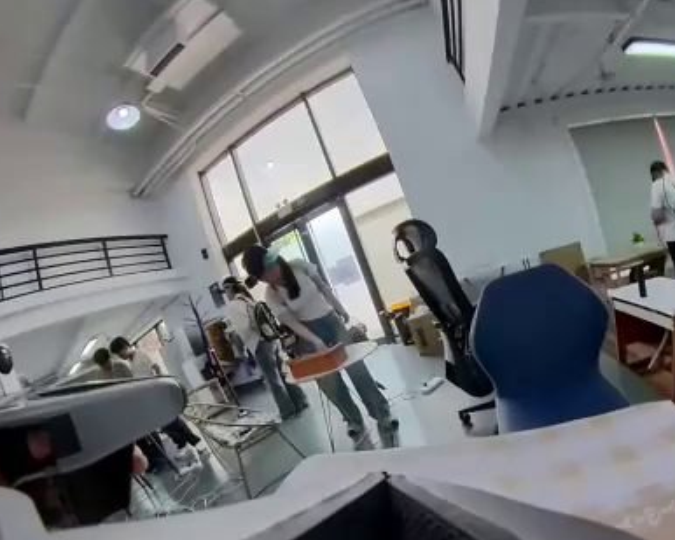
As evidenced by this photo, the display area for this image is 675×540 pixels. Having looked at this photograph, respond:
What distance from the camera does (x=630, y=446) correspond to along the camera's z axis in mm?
141

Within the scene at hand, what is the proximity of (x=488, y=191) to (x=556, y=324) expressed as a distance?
300.8cm

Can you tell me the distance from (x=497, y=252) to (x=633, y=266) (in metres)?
1.66

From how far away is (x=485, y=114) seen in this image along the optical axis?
2515 mm

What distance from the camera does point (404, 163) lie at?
3560 millimetres

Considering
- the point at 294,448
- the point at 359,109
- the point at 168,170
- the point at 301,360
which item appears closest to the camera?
the point at 301,360

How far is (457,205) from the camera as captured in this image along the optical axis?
3275 millimetres

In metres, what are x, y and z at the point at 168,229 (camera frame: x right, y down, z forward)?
(-3.390, -0.929, 5.243)

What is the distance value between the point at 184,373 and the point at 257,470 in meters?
3.59

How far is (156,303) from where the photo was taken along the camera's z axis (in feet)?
16.98

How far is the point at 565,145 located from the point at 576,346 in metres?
3.56

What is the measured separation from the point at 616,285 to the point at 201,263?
250.19 inches

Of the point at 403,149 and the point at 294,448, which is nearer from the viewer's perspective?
the point at 294,448

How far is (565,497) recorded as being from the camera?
0.451 ft

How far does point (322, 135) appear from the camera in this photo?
432.1 cm

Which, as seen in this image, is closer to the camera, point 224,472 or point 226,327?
point 224,472

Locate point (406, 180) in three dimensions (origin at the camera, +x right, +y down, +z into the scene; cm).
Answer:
(88.9, -123.4, 356.2)

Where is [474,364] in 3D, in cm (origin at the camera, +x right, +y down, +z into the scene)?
(58.6, 38.9, 98.0)

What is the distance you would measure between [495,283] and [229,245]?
497.4cm

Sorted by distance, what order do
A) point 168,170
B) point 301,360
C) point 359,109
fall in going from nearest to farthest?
point 301,360 < point 359,109 < point 168,170

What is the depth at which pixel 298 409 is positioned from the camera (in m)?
2.63

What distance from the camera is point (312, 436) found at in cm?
196.0

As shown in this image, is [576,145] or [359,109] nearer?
[576,145]
